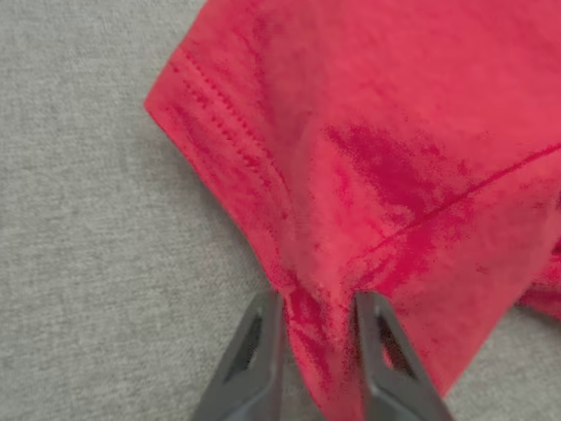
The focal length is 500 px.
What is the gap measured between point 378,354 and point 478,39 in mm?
73

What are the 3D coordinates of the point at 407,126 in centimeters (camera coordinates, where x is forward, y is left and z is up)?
(10.3, -2.6, 1.7)

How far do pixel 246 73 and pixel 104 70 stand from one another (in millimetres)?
73

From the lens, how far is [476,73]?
107mm

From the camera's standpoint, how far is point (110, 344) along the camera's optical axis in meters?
0.116

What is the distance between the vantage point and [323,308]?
0.101m

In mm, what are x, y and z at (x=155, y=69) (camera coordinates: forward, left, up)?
(184, 42, 48)

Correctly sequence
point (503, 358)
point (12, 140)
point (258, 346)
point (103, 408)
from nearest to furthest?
point (258, 346), point (103, 408), point (503, 358), point (12, 140)

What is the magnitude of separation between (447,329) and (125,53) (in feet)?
0.479

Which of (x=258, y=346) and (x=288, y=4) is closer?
(x=258, y=346)

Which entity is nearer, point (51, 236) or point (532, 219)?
point (532, 219)

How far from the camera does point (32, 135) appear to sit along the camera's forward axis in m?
0.154

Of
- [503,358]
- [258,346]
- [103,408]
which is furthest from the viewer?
[503,358]

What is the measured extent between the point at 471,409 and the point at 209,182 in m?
0.088

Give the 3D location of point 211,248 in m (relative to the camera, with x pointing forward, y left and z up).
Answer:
(0.137, 0.018, -0.010)

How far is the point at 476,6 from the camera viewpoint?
11.3 cm

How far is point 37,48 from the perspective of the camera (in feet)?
0.598

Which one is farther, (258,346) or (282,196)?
(282,196)

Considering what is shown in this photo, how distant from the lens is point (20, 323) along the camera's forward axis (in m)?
0.116

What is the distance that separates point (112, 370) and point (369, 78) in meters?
0.084

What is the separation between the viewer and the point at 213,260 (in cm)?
13.5

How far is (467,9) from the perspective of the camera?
0.371 feet
